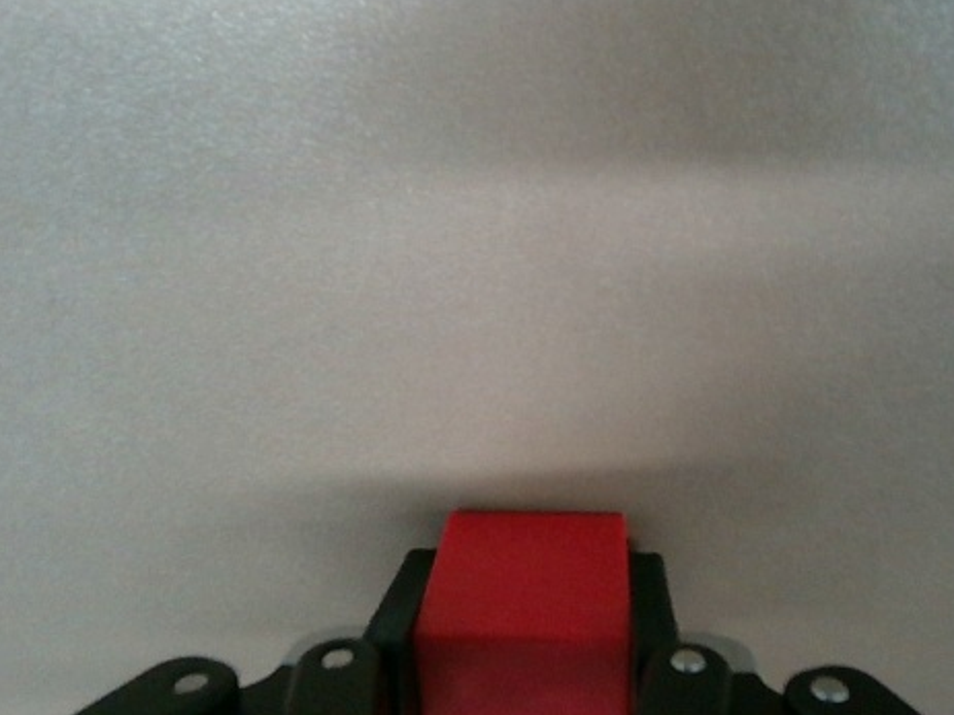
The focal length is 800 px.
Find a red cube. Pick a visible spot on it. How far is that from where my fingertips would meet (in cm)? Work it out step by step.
Where the fingertips would meet: at (533, 632), depth ≈ 16.4 cm
Red cube: at (524, 625), depth ≈ 12.4 cm
Ahead = object depth − fingertip depth = 12.4 − 16.4 = -4.0 cm
Right of the fingertips ≈ 0.1 cm
Down from the fingertips ≈ -1.6 cm
Straight-line distance = √(ahead² + right² + down²) = √((-4.0)² + 0.1² + (-1.6)²) = 4.3 cm
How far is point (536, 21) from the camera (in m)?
0.118
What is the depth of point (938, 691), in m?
0.159
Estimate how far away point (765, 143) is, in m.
0.122
